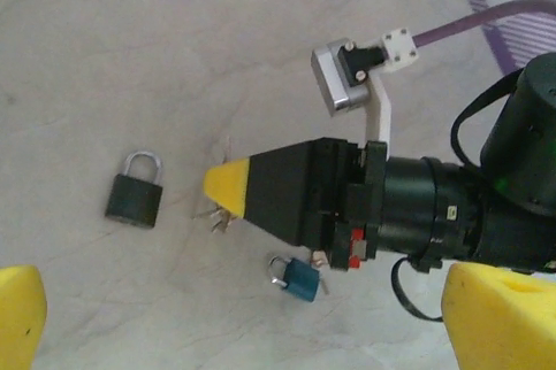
Q1. I want a half-size crop that excludes the black padlock at x=135, y=198. Which half do I discard, left or right?
[A] right
[B] left
A1. B

Q2. Is a leftward move in the image the correct choice for getting from the black padlock at x=135, y=198 to the small blue padlock at x=301, y=278?
[A] yes
[B] no
A2. B

